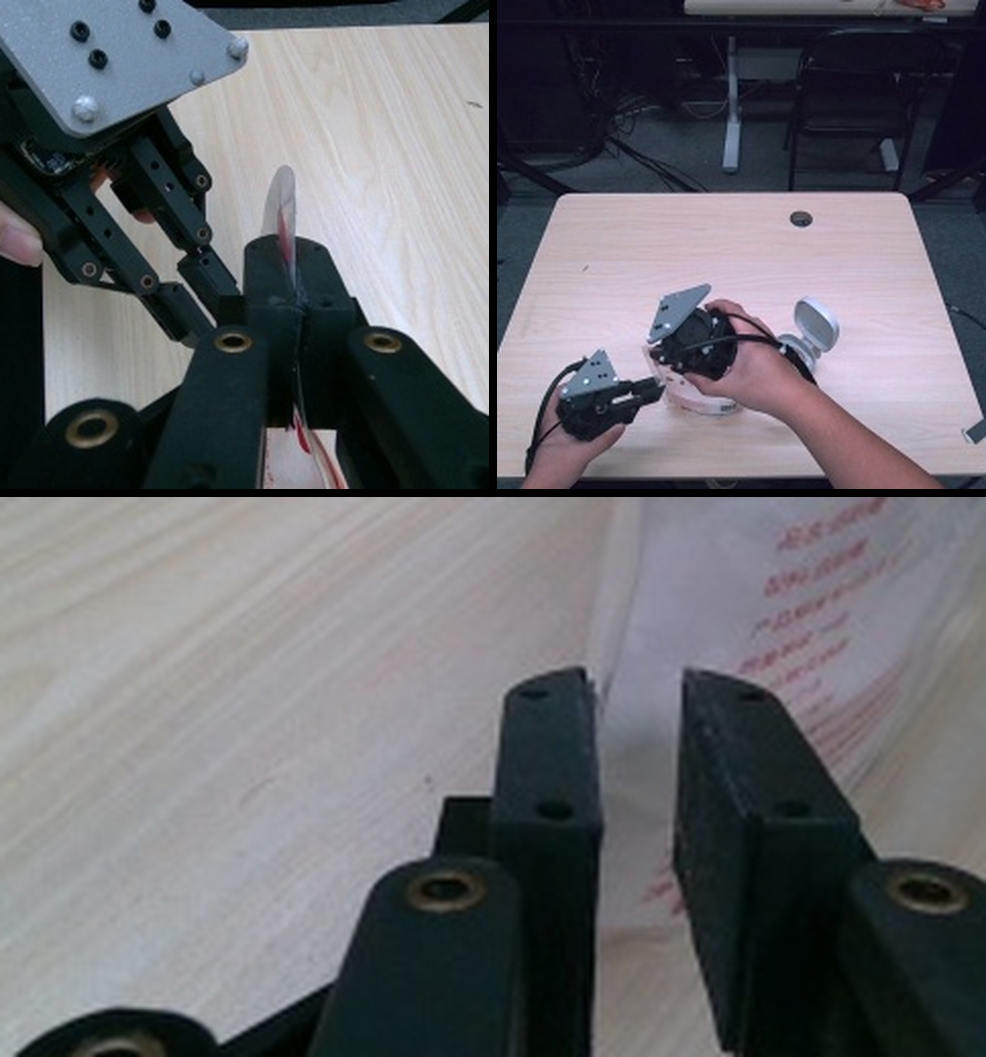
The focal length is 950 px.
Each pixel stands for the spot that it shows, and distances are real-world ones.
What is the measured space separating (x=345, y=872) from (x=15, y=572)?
0.391 feet

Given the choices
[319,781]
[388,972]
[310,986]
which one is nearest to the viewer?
[388,972]

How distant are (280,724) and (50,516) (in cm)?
9.4

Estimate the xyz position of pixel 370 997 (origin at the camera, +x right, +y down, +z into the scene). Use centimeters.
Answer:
(-0.8, 1.5, 6.5)

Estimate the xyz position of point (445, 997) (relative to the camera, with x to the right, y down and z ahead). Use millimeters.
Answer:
(-3, 15, 65)

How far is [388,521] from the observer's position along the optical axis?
0.255m

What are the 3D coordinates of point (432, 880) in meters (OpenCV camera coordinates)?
(-0.005, 0.009, 0.079)

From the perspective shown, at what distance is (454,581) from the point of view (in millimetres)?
243

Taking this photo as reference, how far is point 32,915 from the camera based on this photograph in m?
0.187

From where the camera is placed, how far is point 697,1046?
0.576 feet

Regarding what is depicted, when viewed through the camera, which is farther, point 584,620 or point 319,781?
point 584,620

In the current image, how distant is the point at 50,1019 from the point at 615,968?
0.103 metres

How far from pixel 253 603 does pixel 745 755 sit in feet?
0.560

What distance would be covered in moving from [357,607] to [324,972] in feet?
0.314

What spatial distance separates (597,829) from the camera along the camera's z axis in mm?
83

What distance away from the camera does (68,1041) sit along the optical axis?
0.064 metres

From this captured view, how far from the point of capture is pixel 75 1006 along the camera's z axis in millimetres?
177

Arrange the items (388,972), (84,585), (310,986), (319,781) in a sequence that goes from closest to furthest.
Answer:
(388,972) < (310,986) < (319,781) < (84,585)

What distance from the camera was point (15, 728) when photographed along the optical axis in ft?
0.694

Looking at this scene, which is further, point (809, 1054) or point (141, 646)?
point (141, 646)

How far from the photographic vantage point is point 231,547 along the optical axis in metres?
0.247

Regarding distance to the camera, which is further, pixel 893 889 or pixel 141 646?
pixel 141 646

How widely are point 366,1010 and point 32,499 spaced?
23.7 cm
